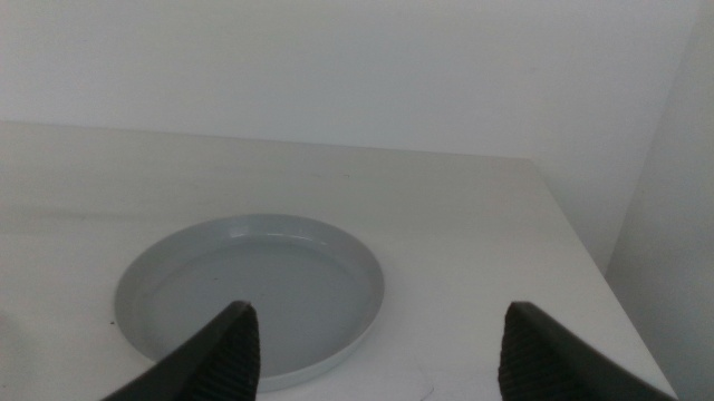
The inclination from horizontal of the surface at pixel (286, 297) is 1°.
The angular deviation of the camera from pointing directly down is 60°.
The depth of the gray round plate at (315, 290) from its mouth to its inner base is 1.5 centimeters.
